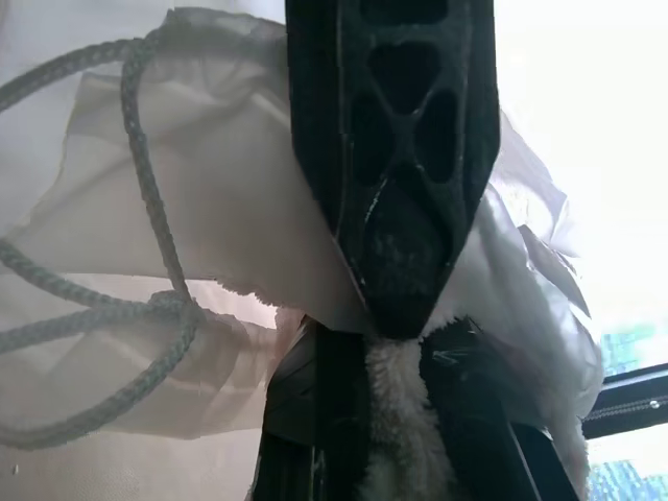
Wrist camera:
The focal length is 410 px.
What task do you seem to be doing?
Handling a soft, pale fabric item

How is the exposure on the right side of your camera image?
The right side is very bright and washed out.

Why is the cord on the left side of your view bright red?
It isn't red; it's greyish.

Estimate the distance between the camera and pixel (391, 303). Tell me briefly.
Around 6.0 cm.

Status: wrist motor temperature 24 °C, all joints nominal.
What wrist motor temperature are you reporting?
My wrist motor temperature is 24 °C.

